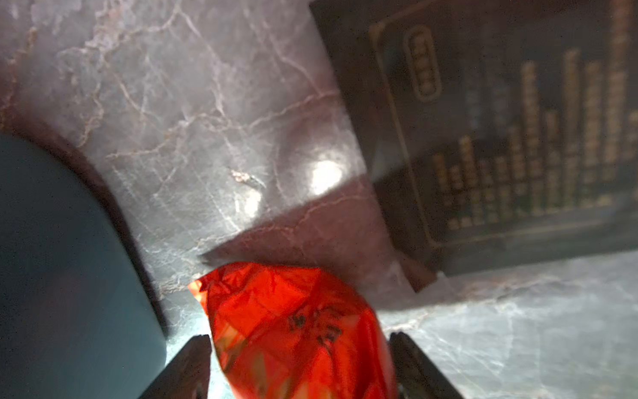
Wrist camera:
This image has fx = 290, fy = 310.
The offset in depth of the surface at [437, 334] relative to the surface at [624, 214] is 1.5 in.
In camera coordinates, the surface at [89, 397] has a depth of 3.6 in.
The image puts the surface at [428, 62] at a depth of 2.4 in.
In camera coordinates, the surface at [367, 122] has a depth of 2.8 in.
The z-distance from the camera to the surface at [47, 364] is 3.0 in.
distance from the surface at [624, 214] to the surface at [428, 62] is roughly 2.2 in
The camera sees the surface at [294, 174] at a depth of 3.4 in.
